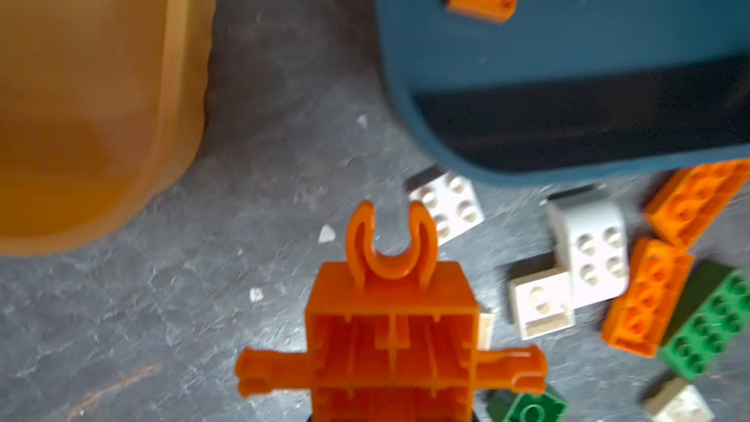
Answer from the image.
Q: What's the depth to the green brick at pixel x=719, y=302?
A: Its depth is about 8.5in.
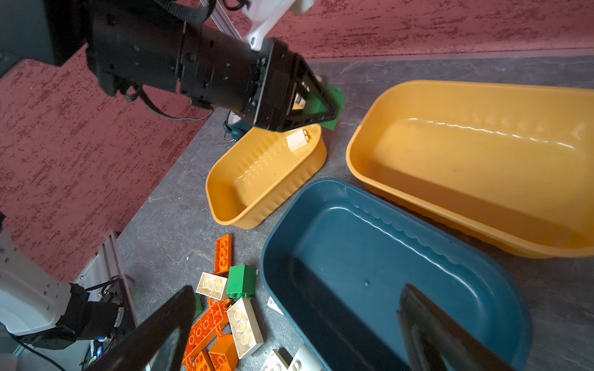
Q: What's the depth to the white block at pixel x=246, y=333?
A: Its depth is about 11.6in.
